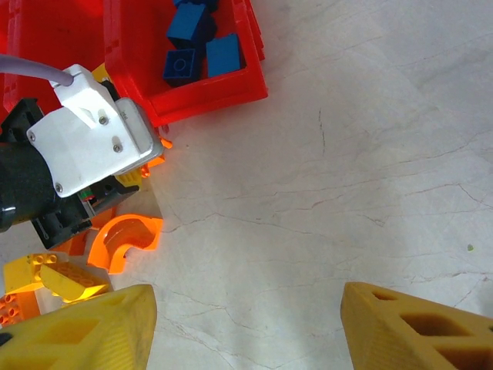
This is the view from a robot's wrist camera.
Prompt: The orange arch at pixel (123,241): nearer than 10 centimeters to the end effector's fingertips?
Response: No.

